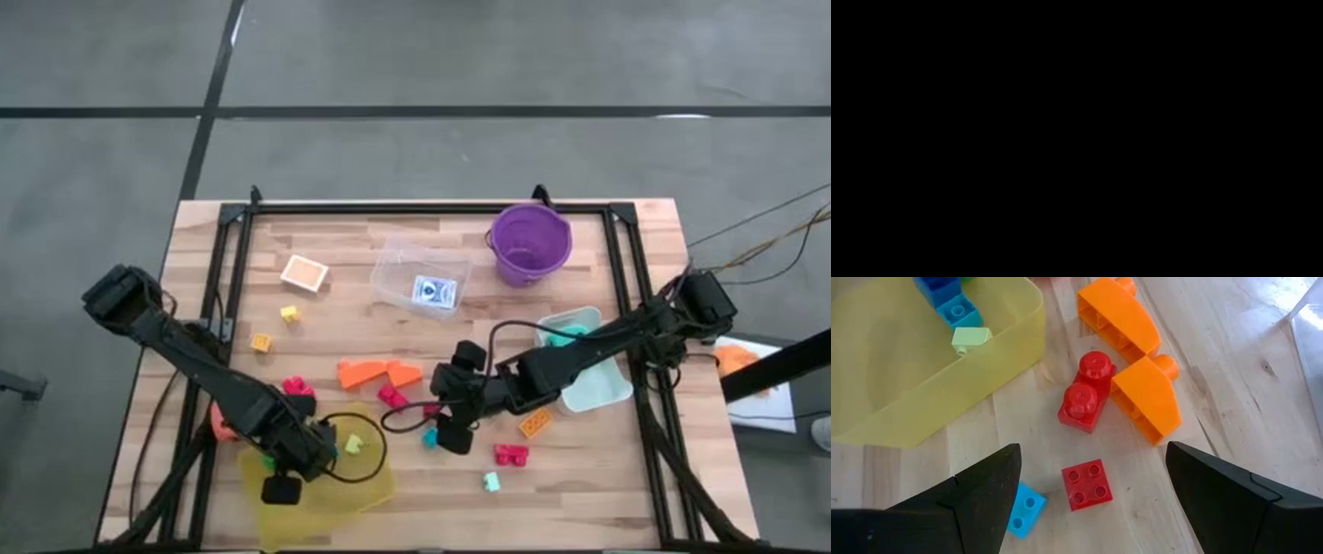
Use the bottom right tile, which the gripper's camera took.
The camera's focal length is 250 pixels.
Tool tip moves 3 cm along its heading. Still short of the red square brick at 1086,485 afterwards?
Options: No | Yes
Yes
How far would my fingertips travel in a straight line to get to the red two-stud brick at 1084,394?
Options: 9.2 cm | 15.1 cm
9.2 cm
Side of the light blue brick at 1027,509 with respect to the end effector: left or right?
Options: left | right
left
